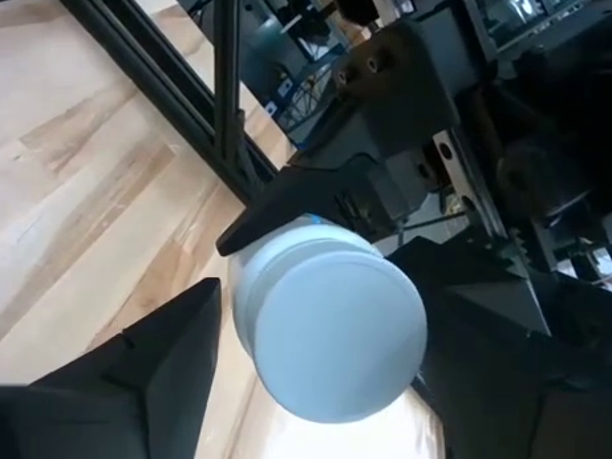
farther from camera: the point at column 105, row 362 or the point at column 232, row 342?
the point at column 232, row 342
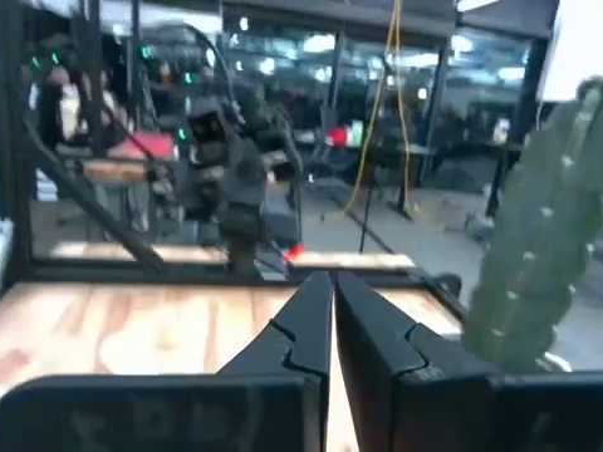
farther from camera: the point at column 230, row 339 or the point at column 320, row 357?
the point at column 230, row 339
